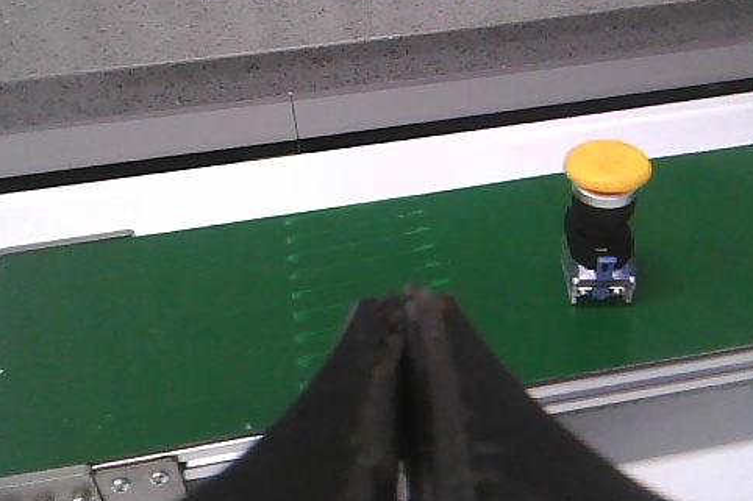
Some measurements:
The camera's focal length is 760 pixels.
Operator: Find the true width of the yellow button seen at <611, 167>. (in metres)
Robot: 0.036 metres or so.
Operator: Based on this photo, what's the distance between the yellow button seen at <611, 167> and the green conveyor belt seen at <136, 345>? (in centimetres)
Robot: ~23.8 centimetres
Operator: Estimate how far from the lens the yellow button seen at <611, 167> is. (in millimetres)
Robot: It's 332 millimetres away.
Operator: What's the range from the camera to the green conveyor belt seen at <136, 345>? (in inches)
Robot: Depth: 14.6 inches.
